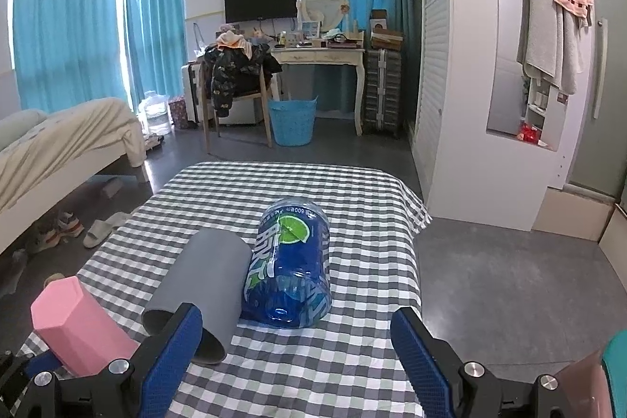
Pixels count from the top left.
open gripper how much for the blue-labelled bottle near (285,291)? Use centimetres.
Answer: 6.1 cm
What size is the blue-labelled bottle near (285,291) along its longest edge? Use centimetres.
Answer: 11.7 cm
